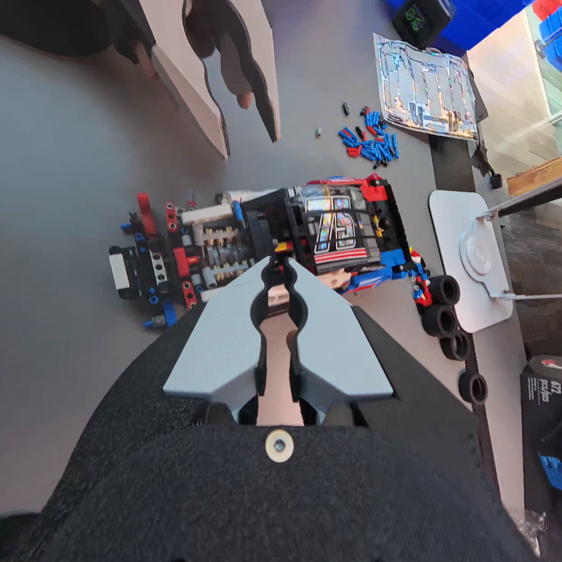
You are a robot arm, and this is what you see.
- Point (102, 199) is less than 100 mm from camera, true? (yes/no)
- No
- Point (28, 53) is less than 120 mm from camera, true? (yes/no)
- No
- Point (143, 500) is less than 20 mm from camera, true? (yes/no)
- No
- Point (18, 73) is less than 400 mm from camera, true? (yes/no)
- Yes
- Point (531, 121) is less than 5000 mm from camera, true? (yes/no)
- Yes
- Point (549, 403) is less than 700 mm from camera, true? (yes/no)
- Yes
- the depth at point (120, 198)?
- 194 mm or so.
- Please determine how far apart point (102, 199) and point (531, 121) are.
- Roughly 3930 mm in a straight line.
